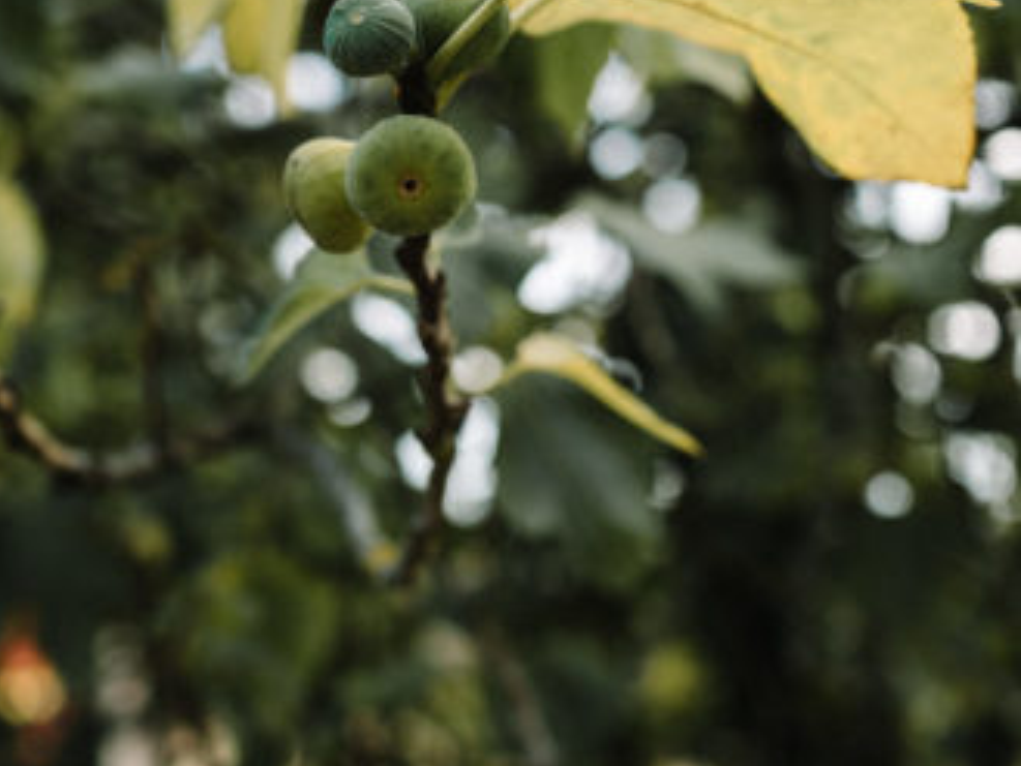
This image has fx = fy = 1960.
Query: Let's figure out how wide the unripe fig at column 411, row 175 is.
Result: Roughly 3 cm
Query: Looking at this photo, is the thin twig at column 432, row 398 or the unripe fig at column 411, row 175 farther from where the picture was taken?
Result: The thin twig
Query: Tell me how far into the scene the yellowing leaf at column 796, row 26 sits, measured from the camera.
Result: Roughly 48 cm
